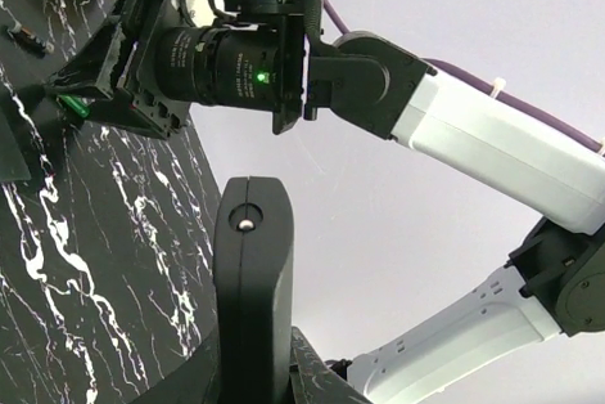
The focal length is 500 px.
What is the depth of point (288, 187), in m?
0.804
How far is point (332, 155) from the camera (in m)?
0.778
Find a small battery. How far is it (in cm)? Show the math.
Pixel: (18, 31)
Endpoints: (10, 27), (51, 53)
Size in the image = sqrt((51 - 10)^2 + (53 - 27)^2) = 49 px
Physical size ≈ 4.1 cm
Depth = focal length * physical size / size in the image = 500 * 4.1 / 49 = 41.8 cm
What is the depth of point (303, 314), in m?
0.854
